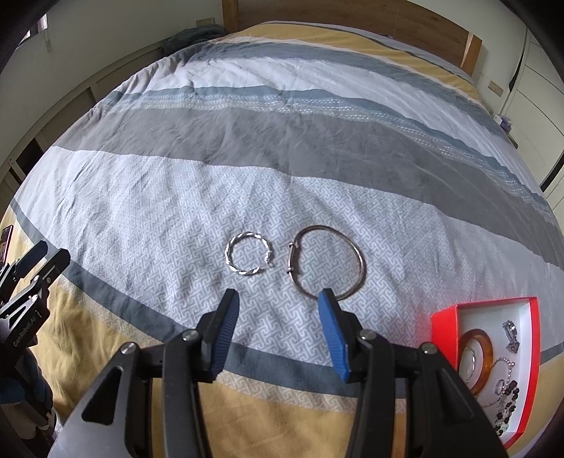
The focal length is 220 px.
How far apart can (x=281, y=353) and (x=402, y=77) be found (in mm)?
893

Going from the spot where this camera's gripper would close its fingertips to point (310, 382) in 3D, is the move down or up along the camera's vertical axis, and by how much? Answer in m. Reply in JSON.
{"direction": "down", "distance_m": 0.070}

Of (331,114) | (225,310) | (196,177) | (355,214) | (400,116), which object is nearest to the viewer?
(225,310)

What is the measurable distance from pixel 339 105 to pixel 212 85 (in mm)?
296

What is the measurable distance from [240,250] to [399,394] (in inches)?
7.34

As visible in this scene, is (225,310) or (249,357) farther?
(249,357)

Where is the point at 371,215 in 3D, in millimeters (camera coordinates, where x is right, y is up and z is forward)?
(93, 22, 206)

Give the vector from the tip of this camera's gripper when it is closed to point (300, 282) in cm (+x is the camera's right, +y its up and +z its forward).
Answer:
(1.6, 0.0, 4.3)

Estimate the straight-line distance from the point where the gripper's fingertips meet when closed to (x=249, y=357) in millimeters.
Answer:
60

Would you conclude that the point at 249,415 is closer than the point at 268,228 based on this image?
Yes

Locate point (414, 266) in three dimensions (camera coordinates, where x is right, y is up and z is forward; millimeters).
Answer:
(128, -27, 177)

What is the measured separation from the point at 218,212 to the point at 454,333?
23.9 centimetres

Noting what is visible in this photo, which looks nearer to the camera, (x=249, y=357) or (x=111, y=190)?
(x=249, y=357)

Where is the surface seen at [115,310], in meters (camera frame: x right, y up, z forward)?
(-0.155, -0.069, 0.153)

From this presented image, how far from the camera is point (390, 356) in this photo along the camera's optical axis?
6.2 centimetres

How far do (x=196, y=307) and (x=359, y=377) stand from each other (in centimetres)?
13.7

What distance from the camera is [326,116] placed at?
303 millimetres

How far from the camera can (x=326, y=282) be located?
172mm

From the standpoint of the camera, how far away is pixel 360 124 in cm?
29.0

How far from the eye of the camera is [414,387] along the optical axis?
53 millimetres

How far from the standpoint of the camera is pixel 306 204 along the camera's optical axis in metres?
0.21

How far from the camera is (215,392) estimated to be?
0.424 feet

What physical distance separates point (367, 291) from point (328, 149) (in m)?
0.18

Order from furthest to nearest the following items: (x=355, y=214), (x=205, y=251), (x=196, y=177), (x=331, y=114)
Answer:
(x=331, y=114), (x=196, y=177), (x=355, y=214), (x=205, y=251)

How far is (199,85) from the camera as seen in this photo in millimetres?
404

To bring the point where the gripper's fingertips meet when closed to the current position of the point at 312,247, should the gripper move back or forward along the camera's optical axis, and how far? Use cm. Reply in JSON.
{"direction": "forward", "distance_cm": 5.9}

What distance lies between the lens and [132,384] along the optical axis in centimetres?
4.6
